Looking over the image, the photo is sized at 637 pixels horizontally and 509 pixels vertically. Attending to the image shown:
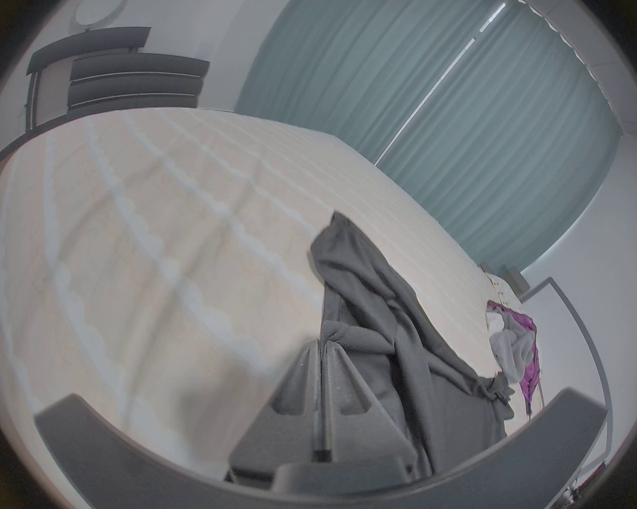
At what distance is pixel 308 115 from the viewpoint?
132.9 centimetres

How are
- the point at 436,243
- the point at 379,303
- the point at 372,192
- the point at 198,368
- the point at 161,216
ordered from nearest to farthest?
1. the point at 198,368
2. the point at 161,216
3. the point at 379,303
4. the point at 372,192
5. the point at 436,243

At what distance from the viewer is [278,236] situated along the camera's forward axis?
7.49 inches

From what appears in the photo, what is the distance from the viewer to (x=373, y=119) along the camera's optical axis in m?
1.151

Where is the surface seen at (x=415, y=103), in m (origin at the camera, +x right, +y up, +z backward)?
(0.711, 1.113, -0.959)

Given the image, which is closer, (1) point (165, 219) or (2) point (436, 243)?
(1) point (165, 219)

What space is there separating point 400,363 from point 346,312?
72 mm

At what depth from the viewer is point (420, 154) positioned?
1.135 m

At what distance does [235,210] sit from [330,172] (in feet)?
1.051

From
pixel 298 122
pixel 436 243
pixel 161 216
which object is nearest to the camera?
pixel 161 216

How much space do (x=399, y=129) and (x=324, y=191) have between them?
1.286 meters

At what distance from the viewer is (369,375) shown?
12.9cm

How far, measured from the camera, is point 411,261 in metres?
0.340

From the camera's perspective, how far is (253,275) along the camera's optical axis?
0.478ft

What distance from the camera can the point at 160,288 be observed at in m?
0.098

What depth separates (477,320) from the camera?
369mm

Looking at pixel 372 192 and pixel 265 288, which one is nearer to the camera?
pixel 265 288

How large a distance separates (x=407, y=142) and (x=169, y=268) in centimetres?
155.4

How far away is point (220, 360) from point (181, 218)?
0.127 metres

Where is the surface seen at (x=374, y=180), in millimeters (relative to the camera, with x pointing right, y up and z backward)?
(234, 311, -692)

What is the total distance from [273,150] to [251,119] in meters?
0.247

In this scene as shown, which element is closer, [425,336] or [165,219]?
[165,219]

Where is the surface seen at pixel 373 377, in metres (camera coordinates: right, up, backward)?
(0.047, -0.106, -0.130)
